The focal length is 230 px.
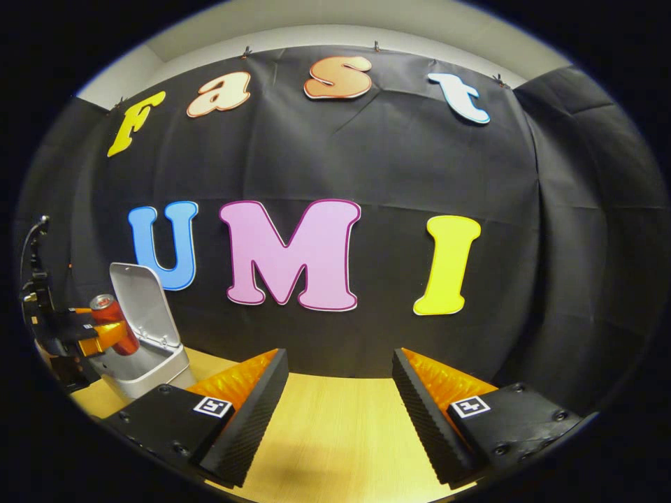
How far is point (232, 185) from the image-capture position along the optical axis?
1.666 ft

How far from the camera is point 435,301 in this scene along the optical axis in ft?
1.762

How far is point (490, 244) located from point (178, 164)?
95.9 cm

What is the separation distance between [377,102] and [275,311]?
2.347 ft

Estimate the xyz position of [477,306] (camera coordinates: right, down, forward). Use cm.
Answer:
(41.7, 18.0, 53.8)

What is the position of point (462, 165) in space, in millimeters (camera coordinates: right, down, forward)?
(341, -267, 485)

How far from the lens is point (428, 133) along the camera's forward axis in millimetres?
479

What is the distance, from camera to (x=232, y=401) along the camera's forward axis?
2.74 inches

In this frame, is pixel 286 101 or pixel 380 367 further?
pixel 380 367

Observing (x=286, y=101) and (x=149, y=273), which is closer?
(x=149, y=273)

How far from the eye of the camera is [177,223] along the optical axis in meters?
0.523

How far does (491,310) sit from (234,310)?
2.540ft

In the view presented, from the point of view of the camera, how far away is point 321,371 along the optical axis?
0.603 meters

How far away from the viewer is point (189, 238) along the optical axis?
53.0cm

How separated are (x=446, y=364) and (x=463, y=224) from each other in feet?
1.659

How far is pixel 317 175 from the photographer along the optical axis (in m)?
0.498

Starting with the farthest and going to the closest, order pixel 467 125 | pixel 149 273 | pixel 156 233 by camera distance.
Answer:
pixel 156 233 > pixel 467 125 > pixel 149 273

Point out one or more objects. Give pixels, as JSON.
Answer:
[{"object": "bin", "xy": [147, 369]}, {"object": "can", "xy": [127, 341]}]
